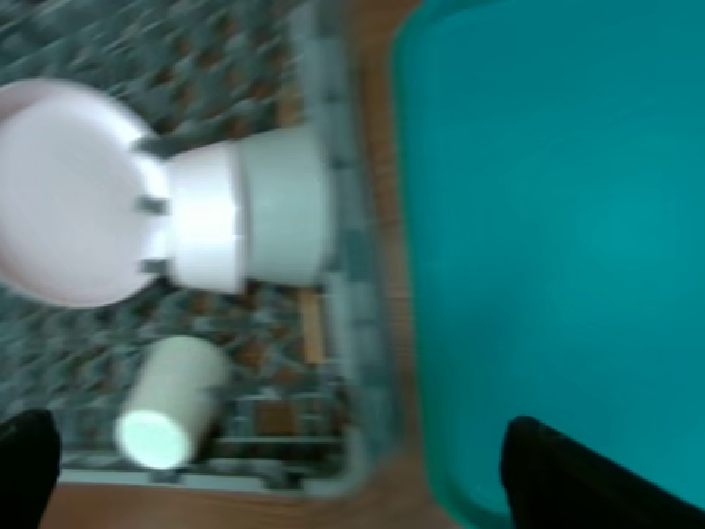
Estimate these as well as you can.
For the arm to point straight at the teal tray located at x=572, y=100, its up/down shift in the gripper's own frame is 3 cm up.
The approach depth from the fingertips to the white plate located at x=47, y=177 is about 33 cm.
The fingertips would draw even with the teal tray located at x=572, y=100 after a forward move of 29 cm.
From the fingertips, the distance to the cup located at x=171, y=406 comes to 28 cm.
